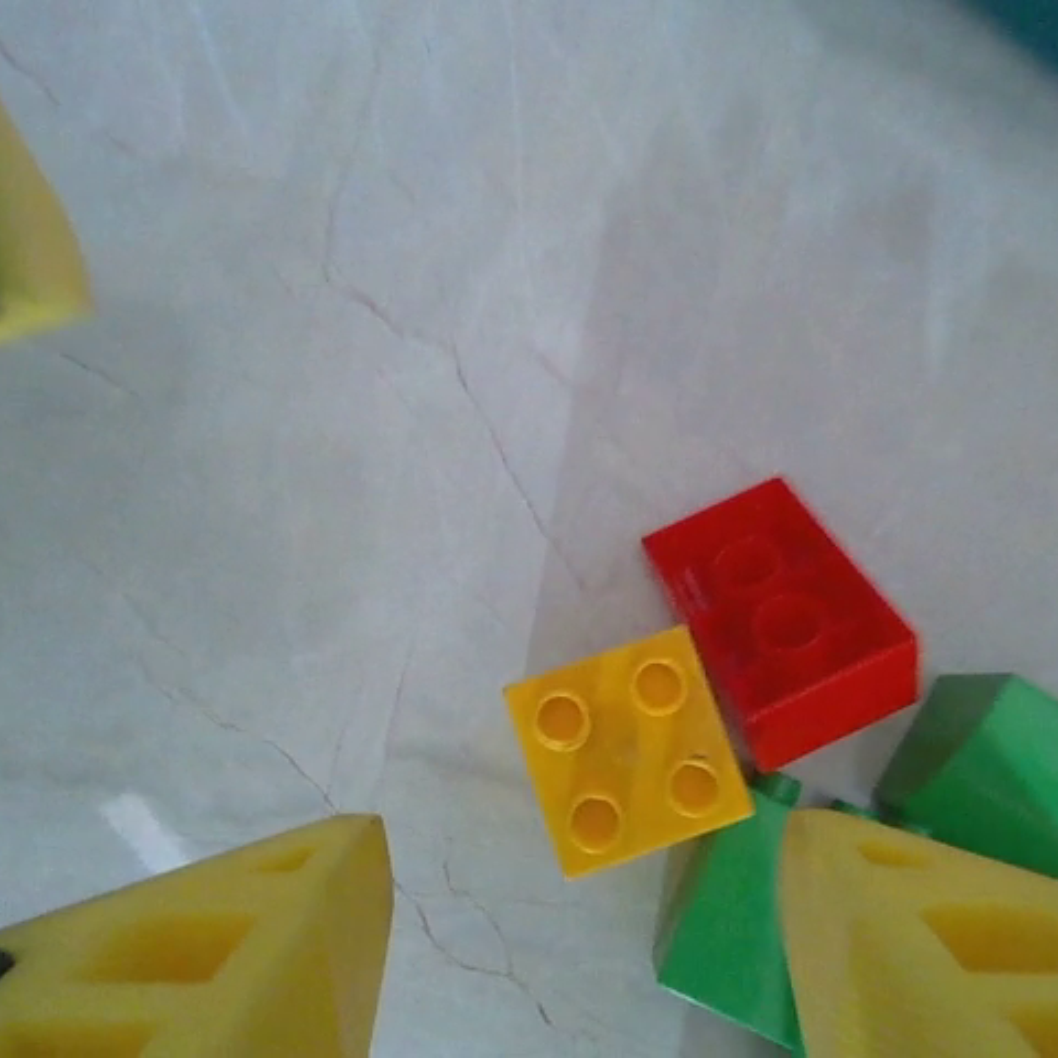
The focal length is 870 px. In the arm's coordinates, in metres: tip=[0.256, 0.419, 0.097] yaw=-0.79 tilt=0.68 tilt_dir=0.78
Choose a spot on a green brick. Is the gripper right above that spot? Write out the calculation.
Green brick: pixel (1012, 776)
Spot straight below the gripper: (582, 818)
Gap right in the image ≈ 0.072 m
Gap up in the image ≈ 0.005 m
Image right, in the arm's axes = (cos(yaw), sin(yaw)) = (cos(-0.79), sin(-0.79)) = (0.704, -0.710)
Image up, in the arm's axes = (-sin(yaw), cos(yaw)) = (0.710, 0.704)
Move = gap right × image right + gap up × image up = 0.072 × (0.704, -0.710) + 0.005 × (0.710, 0.704) = (0.054, -0.048) m
Goal = tip + move = (0.256, 0.419) + (0.054, -0.048) = (0.310, 0.371) m
Length of the move = √(0.054² + (-0.048)²) = 0.072 m
Lined up (within 0.02 m)? 0.072 ≥ 0.02, so no
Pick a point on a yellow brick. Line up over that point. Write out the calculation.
Yellow brick: pixel (631, 761)
Spot straight below the gripper: (582, 818)
Gap right in the image ≈ 0.008 m
Gap up in the image ≈ 0.009 m
Image right, in the arm's axes = (cos(yaw), sin(yaw)) = (cos(-0.79), sin(-0.79)) = (0.704, -0.710)
Image up, in the arm's axes = (-sin(yaw), cos(yaw)) = (0.710, 0.704)
Move = gap right × image right + gap up × image up = 0.008 × (0.704, -0.710) + 0.009 × (0.710, 0.704) = (0.012, 0.001) m
Goal = tip + move = (0.256, 0.419) + (0.012, 0.001) = (0.268, 0.420) m
Length of the move = √(0.012² + 0.001²) = 0.012 m
Lined up before the move (within 0.02 m)? 0.012 < 0.02, so yes
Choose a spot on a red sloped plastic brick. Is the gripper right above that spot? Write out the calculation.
Red sloped plastic brick: pixel (807, 651)
Spot straight below the gripper: (582, 818)
Gap right in the image ≈ 0.039 m
Gap up in the image ≈ 0.026 m
Image right, in the arm's axes = (cos(yaw), sin(yaw)) = (cos(-0.79), sin(-0.79)) = (0.704, -0.710)
Image up, in the arm's axes = (-sin(yaw), cos(yaw)) = (0.710, 0.704)
Move = gap right × image right + gap up × image up = 0.039 × (0.704, -0.710) + 0.026 × (0.710, 0.704) = (0.046, -0.009) m
Goal = tip + move = (0.256, 0.419) + (0.046, -0.009) = (0.302, 0.410) m
Length of the move = √(0.046² + (-0.009)²) = 0.047 m
Lined up (within 0.02 m)? 0.047 ≥ 0.02, so no
